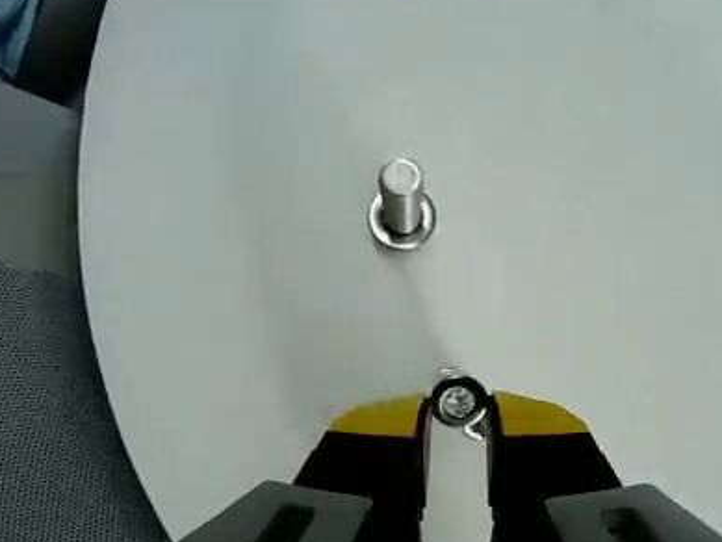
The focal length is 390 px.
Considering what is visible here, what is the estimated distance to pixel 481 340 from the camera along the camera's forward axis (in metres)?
0.206

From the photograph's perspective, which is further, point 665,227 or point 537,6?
point 537,6

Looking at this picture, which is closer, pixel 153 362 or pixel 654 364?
pixel 654 364

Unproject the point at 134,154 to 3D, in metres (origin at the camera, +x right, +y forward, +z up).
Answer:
(-0.180, 0.257, 0.080)

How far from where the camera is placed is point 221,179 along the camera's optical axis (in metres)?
0.243

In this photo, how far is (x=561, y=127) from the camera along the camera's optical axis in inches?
8.90

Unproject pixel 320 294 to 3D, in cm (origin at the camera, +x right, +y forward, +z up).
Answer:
(-2.3, 22.0, -1.3)

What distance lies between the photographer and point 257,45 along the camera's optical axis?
0.267 metres

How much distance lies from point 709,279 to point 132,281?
39.7cm

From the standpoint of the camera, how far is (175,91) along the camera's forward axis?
26.6cm

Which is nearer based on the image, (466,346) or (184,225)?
(466,346)

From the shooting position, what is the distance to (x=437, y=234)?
220 millimetres

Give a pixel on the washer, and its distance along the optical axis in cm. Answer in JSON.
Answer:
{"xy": [457, 401], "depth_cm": 11.5}

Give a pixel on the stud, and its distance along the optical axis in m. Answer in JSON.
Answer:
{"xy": [401, 201], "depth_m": 0.167}

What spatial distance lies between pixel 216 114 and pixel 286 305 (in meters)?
0.148

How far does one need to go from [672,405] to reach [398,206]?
0.213 meters

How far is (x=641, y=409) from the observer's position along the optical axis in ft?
0.604

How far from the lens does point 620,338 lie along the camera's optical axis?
0.640 feet

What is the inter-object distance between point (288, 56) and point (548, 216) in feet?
0.716
